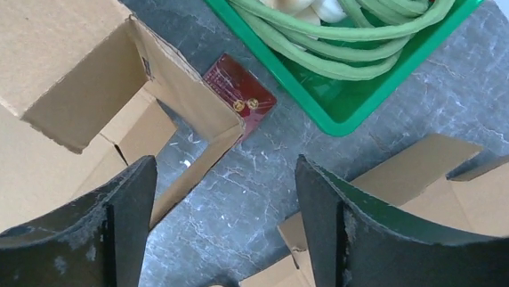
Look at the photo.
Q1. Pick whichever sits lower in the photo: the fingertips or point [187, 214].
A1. point [187, 214]

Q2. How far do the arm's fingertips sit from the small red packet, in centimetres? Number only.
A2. 19.6

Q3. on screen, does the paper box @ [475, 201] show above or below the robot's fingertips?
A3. below

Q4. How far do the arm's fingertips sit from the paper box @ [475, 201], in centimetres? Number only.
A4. 35.2

